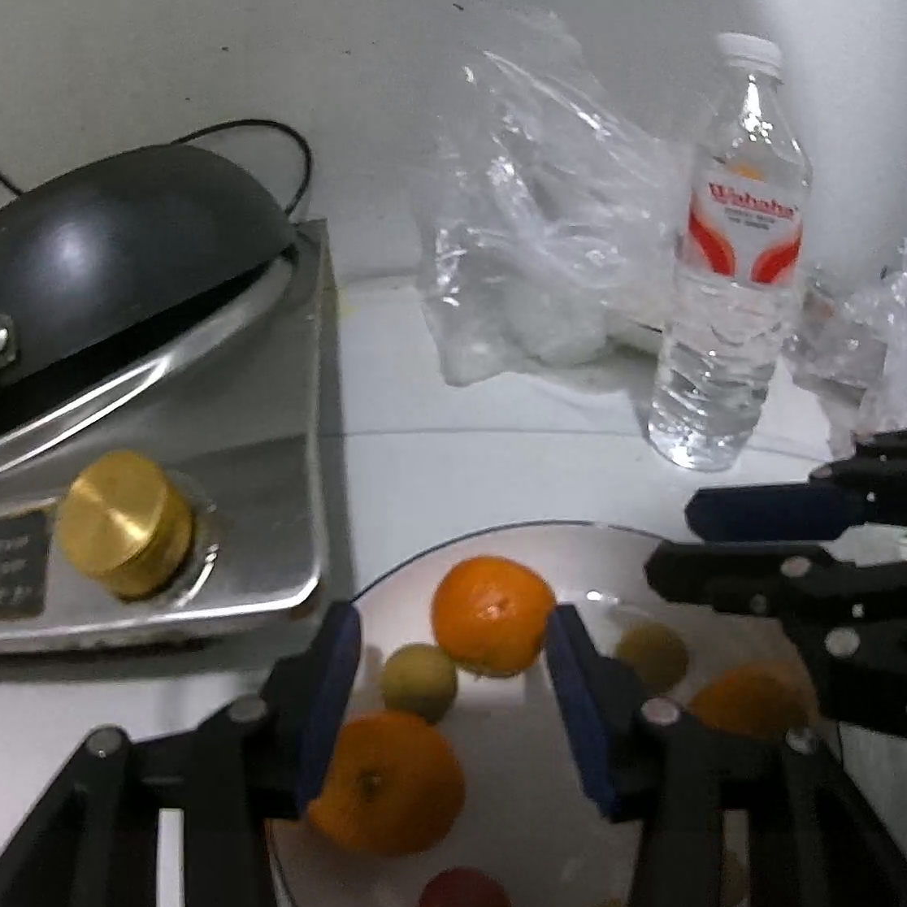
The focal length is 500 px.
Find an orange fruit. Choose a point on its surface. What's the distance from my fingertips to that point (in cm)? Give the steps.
Where the fingertips would meet: pixel (447, 622), depth ~ 13.1 cm
Orange fruit: pixel (490, 607), depth ~ 14.5 cm
Forward = object depth - fingertip depth = 14.5 - 13.1 = 1.4 cm
Right of the fingertips ~ 1.3 cm
Down from the fingertips ~ -0.1 cm
Distance = sqrt(forward**2 + right**2 + down**2) = sqrt(1.4**2 + 1.3**2 + (-0.1)**2) = 1.9 cm
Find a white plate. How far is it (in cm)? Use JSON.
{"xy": [526, 827], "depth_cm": 12.5}
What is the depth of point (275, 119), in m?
0.36
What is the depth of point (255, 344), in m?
0.20
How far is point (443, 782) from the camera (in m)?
0.11
